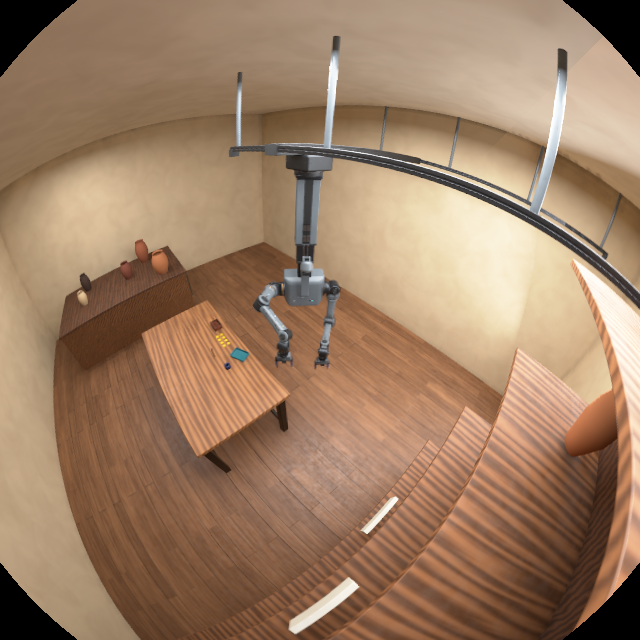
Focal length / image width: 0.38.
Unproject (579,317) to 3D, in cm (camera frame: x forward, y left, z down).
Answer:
(157.6, -289.7, -2.8)

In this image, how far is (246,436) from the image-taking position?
7.476 ft

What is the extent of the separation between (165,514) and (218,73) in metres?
3.81

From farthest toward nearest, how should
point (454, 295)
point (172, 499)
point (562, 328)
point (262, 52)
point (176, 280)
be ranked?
point (176, 280)
point (454, 295)
point (562, 328)
point (172, 499)
point (262, 52)

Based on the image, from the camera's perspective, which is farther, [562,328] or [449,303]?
[449,303]

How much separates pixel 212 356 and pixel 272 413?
2.830ft

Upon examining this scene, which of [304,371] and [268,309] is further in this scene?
[304,371]

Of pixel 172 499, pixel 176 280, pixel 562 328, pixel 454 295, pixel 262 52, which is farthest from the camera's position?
pixel 176 280

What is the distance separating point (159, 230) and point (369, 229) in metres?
3.78

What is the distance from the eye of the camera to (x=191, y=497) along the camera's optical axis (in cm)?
168.2

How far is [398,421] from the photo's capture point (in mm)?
2518

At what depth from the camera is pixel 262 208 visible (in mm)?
5083

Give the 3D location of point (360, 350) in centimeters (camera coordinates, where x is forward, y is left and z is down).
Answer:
(329.7, -56.0, 42.2)

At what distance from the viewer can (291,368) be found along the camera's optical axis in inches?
118.02

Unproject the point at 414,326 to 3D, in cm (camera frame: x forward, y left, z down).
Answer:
(355.7, -146.5, 10.1)

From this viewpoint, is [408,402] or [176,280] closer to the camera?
[408,402]

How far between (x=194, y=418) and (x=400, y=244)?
3.15 metres

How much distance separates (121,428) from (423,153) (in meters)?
4.91

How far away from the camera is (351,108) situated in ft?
8.06

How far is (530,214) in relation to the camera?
465 mm

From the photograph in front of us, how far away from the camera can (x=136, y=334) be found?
9.661 ft

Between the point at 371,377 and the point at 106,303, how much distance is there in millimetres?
3819

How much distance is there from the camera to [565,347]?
1.81 metres
